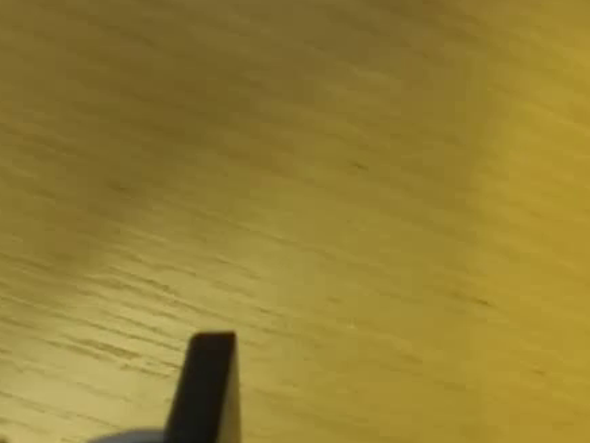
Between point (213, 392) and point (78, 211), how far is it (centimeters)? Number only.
12.7
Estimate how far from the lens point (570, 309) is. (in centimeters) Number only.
28.7
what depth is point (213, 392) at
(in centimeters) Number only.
13.5
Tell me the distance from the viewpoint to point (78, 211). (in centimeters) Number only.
25.2
